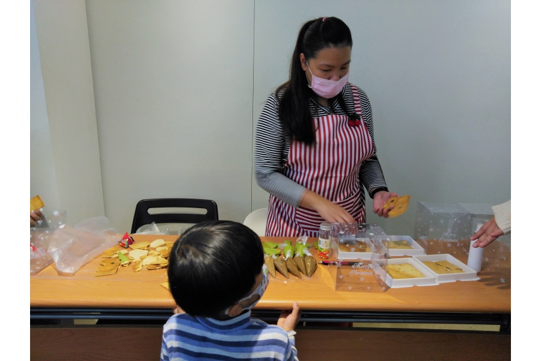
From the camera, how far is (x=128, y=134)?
2525 millimetres

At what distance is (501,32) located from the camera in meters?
2.29

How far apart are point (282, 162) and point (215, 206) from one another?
2.74ft

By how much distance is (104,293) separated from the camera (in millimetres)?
1143

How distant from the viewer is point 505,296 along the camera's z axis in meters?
1.17

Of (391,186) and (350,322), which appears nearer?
(350,322)

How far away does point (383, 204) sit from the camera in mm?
1540

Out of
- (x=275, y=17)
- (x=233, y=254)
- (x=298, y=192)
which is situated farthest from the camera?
(x=275, y=17)

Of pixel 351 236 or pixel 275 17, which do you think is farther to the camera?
pixel 275 17

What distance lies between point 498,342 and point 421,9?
6.89ft

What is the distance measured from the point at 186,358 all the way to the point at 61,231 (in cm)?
91

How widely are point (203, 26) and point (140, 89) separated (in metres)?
0.66

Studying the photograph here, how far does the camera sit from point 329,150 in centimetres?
160

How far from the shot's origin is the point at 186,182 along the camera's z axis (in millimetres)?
2629

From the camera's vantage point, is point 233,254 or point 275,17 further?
point 275,17

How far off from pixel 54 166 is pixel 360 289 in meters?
2.04

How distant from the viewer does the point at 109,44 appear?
235cm

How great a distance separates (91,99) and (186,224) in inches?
47.6

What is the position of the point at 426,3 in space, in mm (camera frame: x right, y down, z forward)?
(1092, -1235, 2256)

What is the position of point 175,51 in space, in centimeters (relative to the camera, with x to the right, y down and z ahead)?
(-70, -95, 237)

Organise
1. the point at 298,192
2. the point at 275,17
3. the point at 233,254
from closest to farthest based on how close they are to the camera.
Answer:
1. the point at 233,254
2. the point at 298,192
3. the point at 275,17

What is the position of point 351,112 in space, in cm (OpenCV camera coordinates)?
(42, -35, 167)

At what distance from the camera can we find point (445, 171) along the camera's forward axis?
255 centimetres
